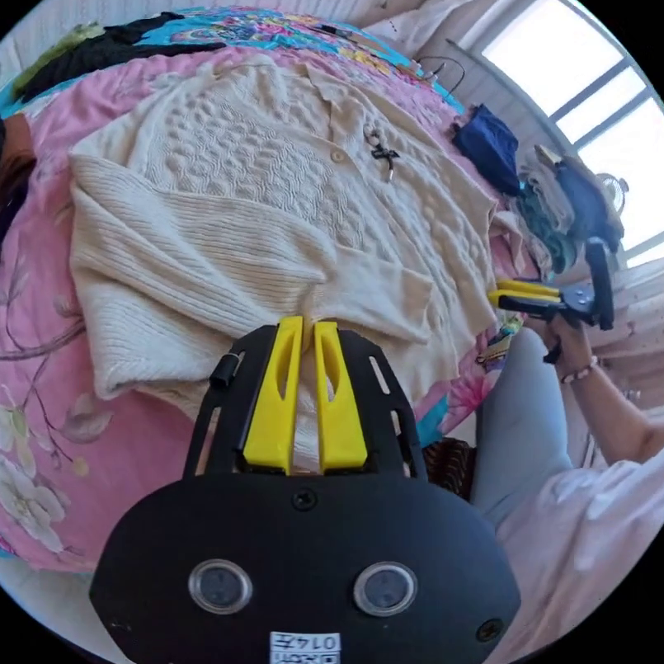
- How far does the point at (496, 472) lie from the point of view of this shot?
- Roughly 31.3 centimetres.
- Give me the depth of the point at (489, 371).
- Roughly 31.7 centimetres.
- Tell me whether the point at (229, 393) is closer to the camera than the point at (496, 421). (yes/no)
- Yes.
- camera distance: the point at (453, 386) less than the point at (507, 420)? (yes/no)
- Yes.
